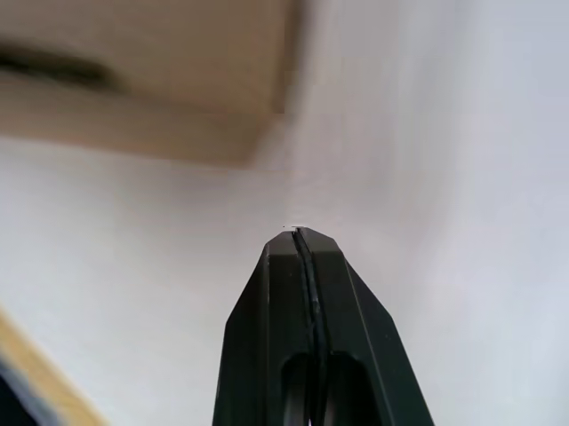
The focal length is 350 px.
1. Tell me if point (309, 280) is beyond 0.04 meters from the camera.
Yes
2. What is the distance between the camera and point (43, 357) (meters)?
Around 0.129 meters.
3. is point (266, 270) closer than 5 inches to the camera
Yes
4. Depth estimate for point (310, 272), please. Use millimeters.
Looks like 69 millimeters.
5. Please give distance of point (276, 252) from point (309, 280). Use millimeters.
About 10 millimeters.
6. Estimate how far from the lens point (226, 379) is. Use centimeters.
Maybe 5.5 centimeters.
